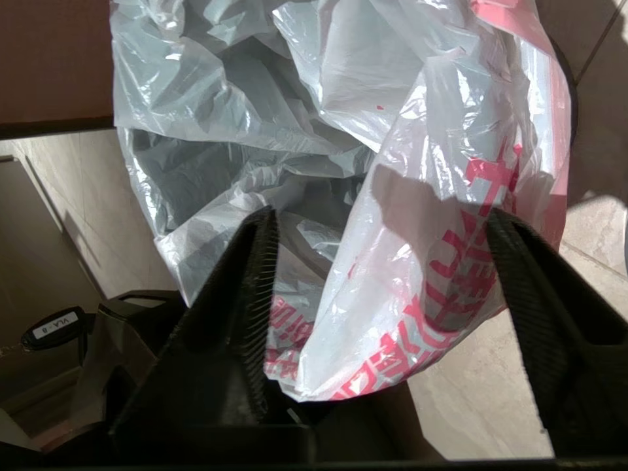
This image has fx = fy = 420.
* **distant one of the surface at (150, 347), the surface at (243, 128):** The surface at (150, 347)
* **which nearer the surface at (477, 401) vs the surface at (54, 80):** The surface at (477, 401)
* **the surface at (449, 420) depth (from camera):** 52.1 cm
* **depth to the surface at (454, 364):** 48.9 cm
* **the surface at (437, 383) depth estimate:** 51.4 cm
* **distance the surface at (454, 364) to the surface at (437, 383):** 4.1 cm
